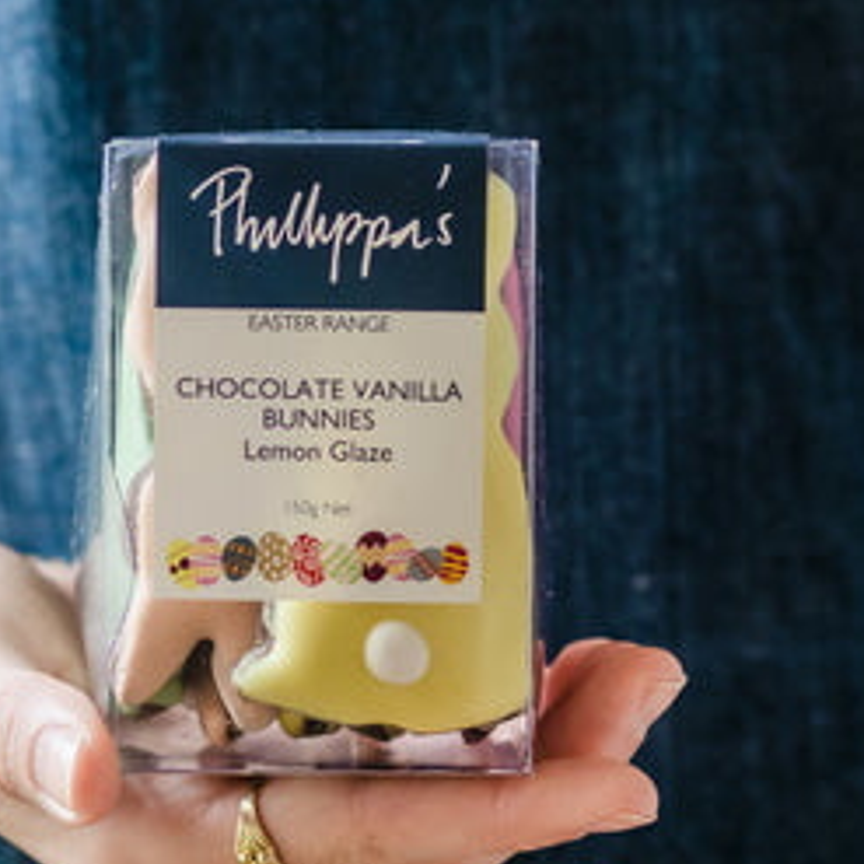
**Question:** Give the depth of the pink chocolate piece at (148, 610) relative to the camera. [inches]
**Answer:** ~18.2 inches

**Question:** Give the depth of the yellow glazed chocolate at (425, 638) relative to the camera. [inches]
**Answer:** ~18.0 inches

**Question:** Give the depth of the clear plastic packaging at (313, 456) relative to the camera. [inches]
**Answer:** ~17.9 inches

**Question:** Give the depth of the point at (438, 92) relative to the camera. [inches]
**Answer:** ~22.9 inches

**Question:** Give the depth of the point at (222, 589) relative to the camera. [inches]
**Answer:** ~18.0 inches

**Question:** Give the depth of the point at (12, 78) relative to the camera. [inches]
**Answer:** ~23.2 inches

